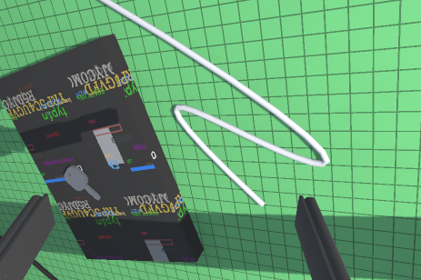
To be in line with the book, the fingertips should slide 78 millimetres left.
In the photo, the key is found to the left of the gripper.
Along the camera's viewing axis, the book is 297 millimetres out.
